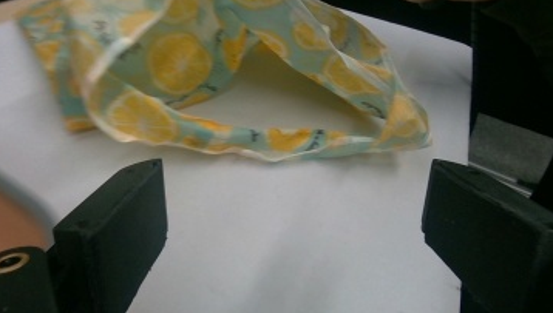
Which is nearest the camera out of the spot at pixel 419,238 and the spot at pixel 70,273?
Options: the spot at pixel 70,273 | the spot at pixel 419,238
the spot at pixel 70,273
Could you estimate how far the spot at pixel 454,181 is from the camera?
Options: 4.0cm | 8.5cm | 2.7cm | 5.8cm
8.5cm
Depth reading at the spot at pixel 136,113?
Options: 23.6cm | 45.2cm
23.6cm
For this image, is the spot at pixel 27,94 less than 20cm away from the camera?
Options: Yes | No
No
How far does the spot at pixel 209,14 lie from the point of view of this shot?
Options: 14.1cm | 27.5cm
27.5cm
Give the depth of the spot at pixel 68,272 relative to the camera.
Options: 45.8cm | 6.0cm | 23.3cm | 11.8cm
6.0cm
